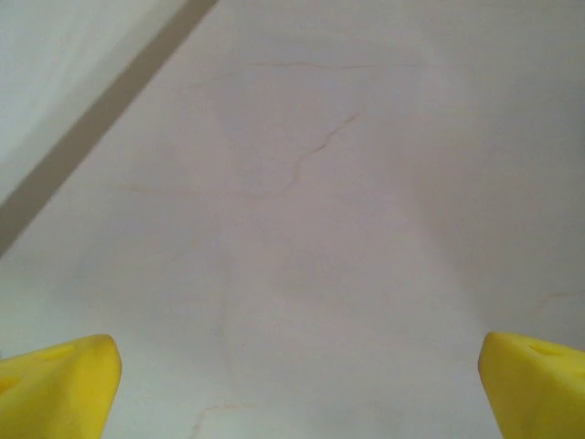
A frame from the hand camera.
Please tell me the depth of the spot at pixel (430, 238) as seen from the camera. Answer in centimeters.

24.3cm

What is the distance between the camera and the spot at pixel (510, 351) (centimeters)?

8.1cm

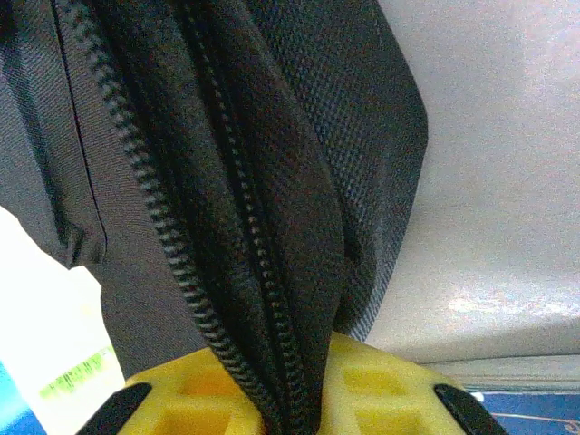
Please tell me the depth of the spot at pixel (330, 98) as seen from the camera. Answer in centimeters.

7.4cm

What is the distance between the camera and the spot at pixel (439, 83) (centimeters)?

8.4cm

